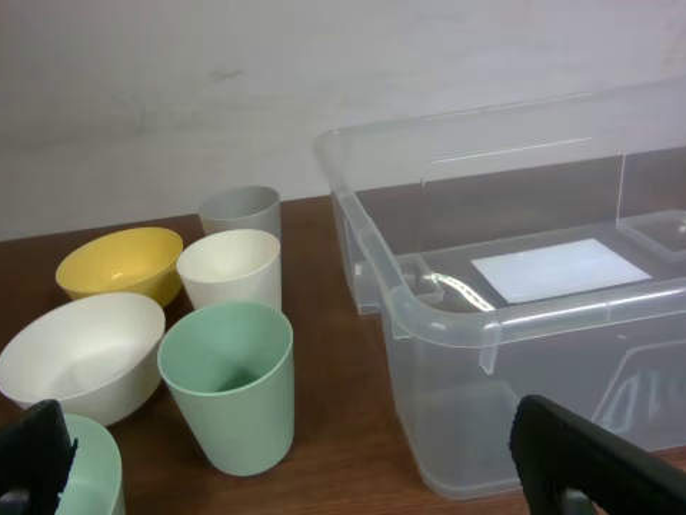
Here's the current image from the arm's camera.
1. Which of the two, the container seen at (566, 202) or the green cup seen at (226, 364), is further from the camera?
The container.
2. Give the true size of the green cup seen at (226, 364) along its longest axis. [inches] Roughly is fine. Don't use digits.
Four inches.
